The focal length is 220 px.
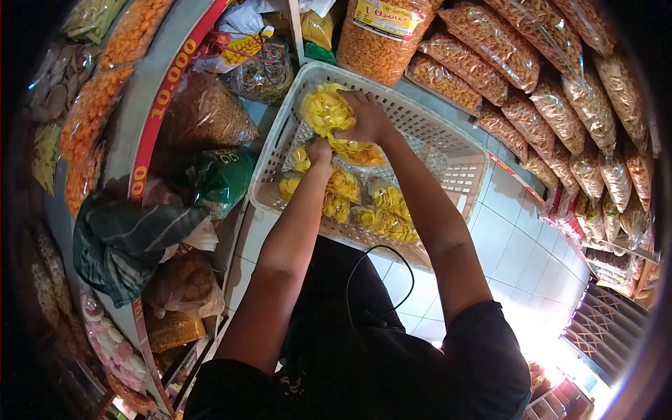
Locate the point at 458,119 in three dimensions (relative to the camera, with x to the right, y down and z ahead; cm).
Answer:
(37.1, -26.6, 54.6)

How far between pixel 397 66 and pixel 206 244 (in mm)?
583

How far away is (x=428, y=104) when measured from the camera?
534mm

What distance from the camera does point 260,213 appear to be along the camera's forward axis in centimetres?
75.6

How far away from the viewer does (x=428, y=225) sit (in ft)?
1.093

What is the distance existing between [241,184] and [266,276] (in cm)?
26.1

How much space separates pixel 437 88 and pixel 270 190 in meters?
0.552

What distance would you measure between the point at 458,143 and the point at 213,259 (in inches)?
33.06

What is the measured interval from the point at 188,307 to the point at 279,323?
0.450 m

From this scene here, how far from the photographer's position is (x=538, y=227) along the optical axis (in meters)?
0.803

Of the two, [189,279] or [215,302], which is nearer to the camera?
[189,279]

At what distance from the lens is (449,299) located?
0.254 meters

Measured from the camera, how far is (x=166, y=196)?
0.334 meters

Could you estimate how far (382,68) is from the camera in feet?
1.382

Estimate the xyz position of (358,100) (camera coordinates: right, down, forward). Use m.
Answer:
(0.046, -0.232, 0.431)

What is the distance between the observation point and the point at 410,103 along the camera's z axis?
19.58 inches

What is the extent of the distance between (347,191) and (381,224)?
0.147 meters

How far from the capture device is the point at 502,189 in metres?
0.773

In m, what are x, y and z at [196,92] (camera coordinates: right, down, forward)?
(-0.289, -0.233, 0.326)
